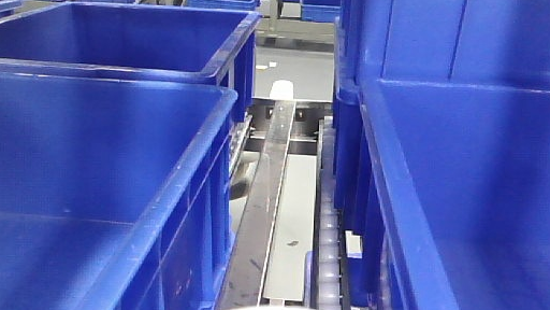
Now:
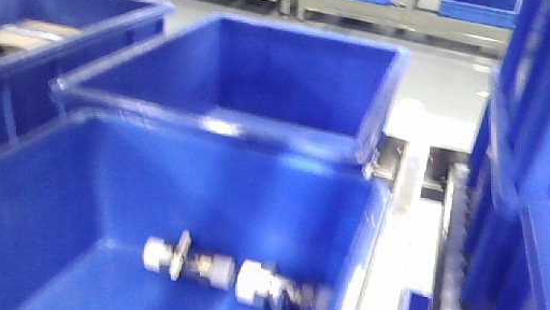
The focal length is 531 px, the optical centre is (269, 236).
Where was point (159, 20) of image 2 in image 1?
[6, 12]
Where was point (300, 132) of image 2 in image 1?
hidden
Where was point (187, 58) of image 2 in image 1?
[38, 41]
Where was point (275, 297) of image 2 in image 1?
hidden
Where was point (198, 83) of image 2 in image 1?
hidden
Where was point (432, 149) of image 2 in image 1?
[301, 107]
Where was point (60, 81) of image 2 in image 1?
out of view
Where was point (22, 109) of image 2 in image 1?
out of view
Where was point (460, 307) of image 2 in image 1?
[337, 214]
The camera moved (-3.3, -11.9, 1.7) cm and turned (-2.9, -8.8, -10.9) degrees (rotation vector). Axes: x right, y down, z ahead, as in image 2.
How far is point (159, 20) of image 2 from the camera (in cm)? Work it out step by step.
Match in image 1: (6, 12)
Lens distortion: small
Corrected for the turn = (6, 12) rotated by (2.9, 8.8, 10.9) degrees = (143, -44)
Parallax in y = -44 - 20 = -64 px
Pixels from centre = -44 - 236 = -280 px
Depth = (focal length * move down - pixels from centre * move ahead) / parallax = (531 * (-11.9) - (-280) * 1.7) / (-64) = (-6318.9 - (-476)) / (-64) = -5842.9 / (-64) = 91.3 cm
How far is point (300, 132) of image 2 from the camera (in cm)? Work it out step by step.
Match in image 1: hidden, so can't triangulate
Estimated depth ~ 98.5 cm
